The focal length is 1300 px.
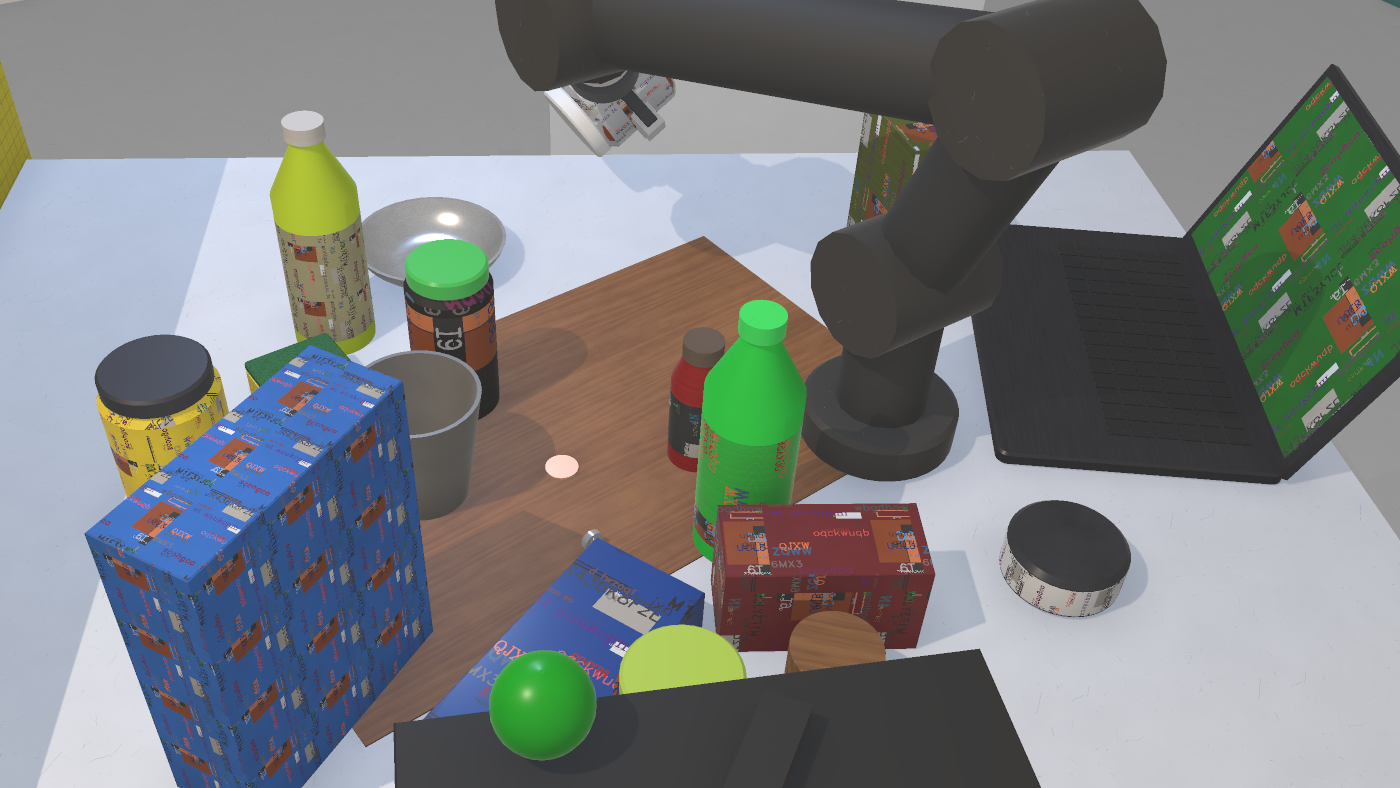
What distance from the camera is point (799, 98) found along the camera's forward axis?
840 millimetres

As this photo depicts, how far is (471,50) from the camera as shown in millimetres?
3191

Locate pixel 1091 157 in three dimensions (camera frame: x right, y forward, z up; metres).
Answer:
(0.412, 1.371, 0.249)

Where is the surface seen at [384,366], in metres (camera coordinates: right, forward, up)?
(-0.222, 0.915, 0.019)

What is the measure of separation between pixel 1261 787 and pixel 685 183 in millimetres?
753

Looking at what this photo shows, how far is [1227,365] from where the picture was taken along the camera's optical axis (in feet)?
3.593

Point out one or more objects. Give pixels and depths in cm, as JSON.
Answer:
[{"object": "bottle", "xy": [749, 422], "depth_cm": 81.6}, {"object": "can", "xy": [1064, 558], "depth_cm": 88.6}]

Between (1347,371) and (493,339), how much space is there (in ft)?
2.084

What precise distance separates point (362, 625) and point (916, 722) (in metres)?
0.346

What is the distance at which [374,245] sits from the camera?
1.152 metres

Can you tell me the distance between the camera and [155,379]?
0.831 m

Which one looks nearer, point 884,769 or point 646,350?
point 884,769

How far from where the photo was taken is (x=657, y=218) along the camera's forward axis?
1236mm

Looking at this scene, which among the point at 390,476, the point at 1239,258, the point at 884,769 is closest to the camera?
the point at 884,769

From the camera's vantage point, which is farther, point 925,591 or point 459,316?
point 459,316

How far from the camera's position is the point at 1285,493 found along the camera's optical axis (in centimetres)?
99.8

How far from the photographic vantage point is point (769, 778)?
534 mm

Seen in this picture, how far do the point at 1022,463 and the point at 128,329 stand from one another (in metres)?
0.727
